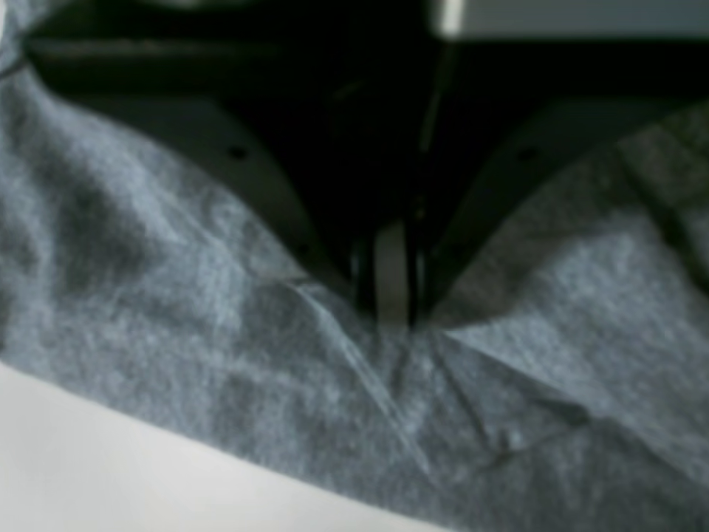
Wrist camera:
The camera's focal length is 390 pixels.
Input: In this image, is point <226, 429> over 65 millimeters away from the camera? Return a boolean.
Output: True
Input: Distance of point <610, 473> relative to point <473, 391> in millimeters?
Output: 53 millimeters.
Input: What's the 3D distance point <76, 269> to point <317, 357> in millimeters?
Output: 98 millimeters.
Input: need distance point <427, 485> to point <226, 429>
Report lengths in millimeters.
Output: 77 millimeters.
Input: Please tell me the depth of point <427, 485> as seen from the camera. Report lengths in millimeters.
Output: 139 millimeters.
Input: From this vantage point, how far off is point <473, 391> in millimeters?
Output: 134 millimeters.
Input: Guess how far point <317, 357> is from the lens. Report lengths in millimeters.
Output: 144 millimeters.
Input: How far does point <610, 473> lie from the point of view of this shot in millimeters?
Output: 131 millimeters.
